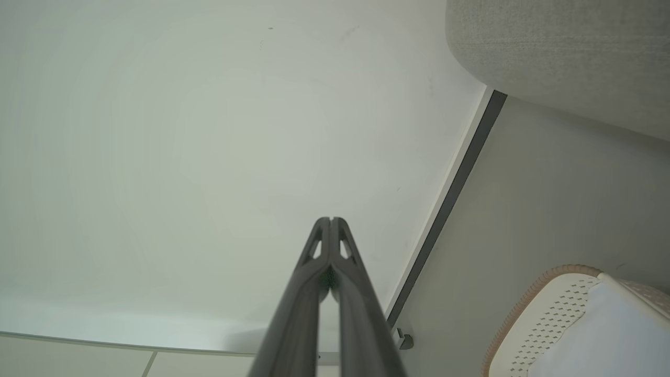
Q1. Is it the spot at <462, 228> or the spot at <319, 94> that's closer to the camera? Answer in a sentence.
A1. The spot at <319, 94> is nearer the lens.

Q2. Range to the spot at <566, 221>? A rough figure will do. Tell me briefly.
A2. About 47 centimeters from the camera.

Q3. depth of the spot at <182, 310> relative to the spot at <228, 356>, how much more
A rough figure will do. Tell me briefly.
A3. Something like 15 centimeters.

Q4. Which object lies further away from the lens, the spot at <411, 120> or the spot at <550, 254>? Answer in a sentence.
A4. It's the spot at <411, 120>.

